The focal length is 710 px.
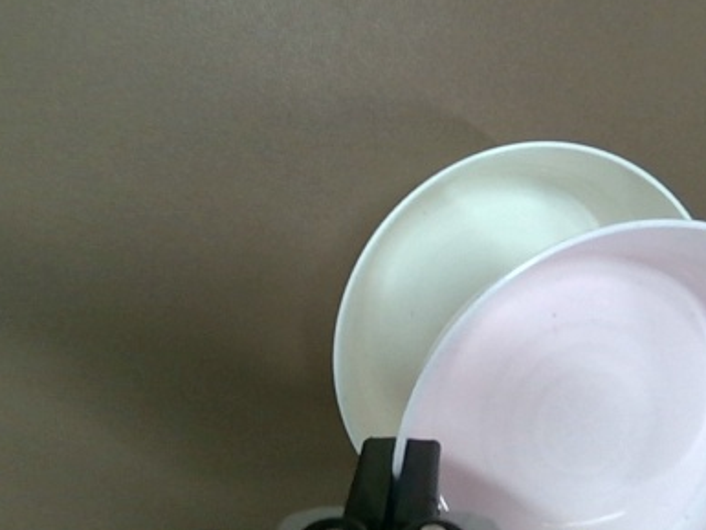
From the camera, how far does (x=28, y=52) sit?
0.704 ft

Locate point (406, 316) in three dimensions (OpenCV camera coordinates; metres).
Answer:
(0.018, 0.016, 0.231)

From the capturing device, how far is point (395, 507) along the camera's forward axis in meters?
0.135

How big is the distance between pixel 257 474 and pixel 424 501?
122 millimetres

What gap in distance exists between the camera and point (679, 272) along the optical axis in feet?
0.535

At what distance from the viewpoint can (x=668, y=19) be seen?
23.1 centimetres

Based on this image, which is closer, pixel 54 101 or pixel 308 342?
pixel 54 101

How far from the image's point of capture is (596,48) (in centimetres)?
23.1

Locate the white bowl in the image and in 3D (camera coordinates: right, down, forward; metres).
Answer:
(459, 261), at (0.035, -0.001, 0.230)

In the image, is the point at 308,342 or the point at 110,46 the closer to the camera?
the point at 110,46

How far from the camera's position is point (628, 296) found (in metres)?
0.171

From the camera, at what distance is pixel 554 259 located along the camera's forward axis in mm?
167

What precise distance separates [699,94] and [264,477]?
0.660ft

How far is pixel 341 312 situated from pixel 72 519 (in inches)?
4.28

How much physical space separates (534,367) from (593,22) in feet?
0.410

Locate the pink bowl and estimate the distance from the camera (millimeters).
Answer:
[657,428], 180 millimeters

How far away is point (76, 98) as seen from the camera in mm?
218

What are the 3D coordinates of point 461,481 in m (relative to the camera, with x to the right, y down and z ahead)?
(0.027, 0.053, 0.177)
